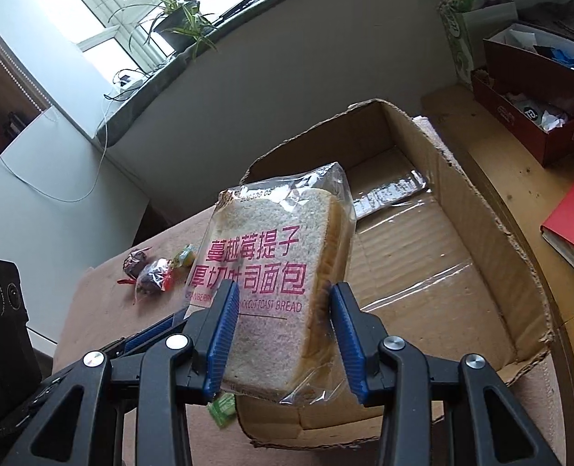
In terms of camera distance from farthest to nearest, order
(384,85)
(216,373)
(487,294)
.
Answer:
(384,85), (487,294), (216,373)

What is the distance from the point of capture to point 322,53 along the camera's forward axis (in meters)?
0.603

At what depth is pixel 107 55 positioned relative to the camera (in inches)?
37.58

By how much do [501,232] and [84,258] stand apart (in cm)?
86.6

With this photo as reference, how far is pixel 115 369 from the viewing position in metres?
0.067

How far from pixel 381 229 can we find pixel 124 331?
37.9 centimetres

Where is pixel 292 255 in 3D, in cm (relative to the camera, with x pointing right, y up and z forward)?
(0.2, -0.9, 11.9)

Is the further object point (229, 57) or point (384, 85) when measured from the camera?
point (384, 85)

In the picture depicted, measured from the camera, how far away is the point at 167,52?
1.208 m

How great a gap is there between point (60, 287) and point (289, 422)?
701 millimetres

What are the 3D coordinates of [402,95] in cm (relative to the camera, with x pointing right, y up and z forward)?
(33.4, 38.6, 69.2)

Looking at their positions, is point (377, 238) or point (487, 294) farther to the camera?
point (377, 238)

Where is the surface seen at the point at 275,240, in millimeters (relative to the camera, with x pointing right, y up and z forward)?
(-5, -3, 127)

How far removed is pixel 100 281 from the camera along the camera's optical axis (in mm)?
500

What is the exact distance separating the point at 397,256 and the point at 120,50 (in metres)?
1.579

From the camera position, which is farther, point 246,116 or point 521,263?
point 246,116

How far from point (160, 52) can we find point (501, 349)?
1697mm

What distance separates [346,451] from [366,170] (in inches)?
10.13

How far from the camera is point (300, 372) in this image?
99mm

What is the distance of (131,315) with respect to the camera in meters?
0.369

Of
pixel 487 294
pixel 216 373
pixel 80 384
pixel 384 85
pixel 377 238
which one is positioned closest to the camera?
pixel 80 384

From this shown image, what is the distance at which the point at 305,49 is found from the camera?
1.954 feet

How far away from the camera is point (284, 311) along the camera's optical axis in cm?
11.1
